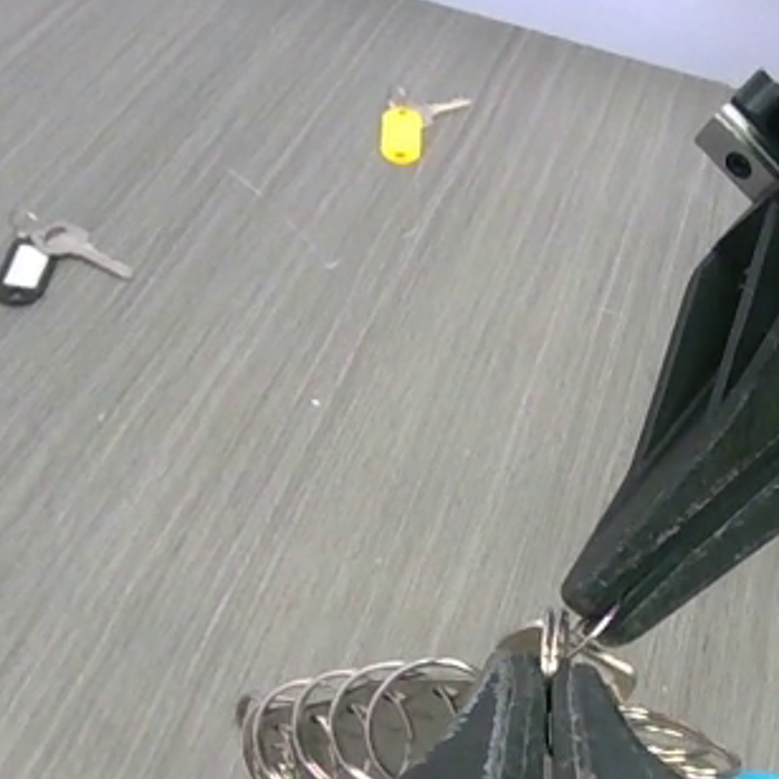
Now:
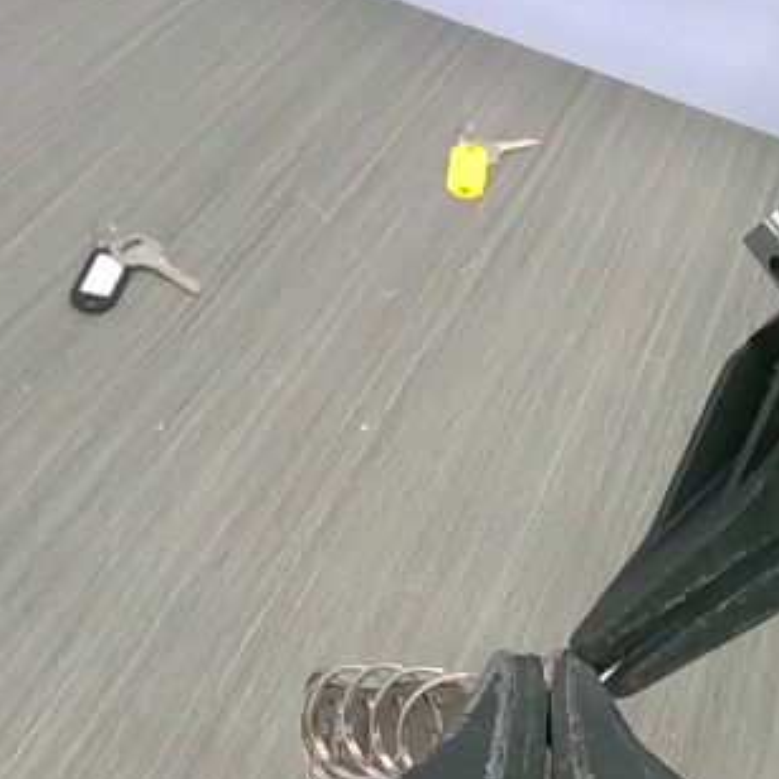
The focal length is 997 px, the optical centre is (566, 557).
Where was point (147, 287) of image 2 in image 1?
[75, 275]
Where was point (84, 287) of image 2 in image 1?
[8, 279]
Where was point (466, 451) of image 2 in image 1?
[425, 418]
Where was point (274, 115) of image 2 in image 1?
[195, 92]
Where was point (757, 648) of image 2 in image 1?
[743, 594]
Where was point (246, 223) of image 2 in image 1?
[175, 203]
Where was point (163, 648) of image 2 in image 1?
[122, 644]
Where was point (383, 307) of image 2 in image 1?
[325, 278]
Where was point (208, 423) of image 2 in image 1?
[151, 409]
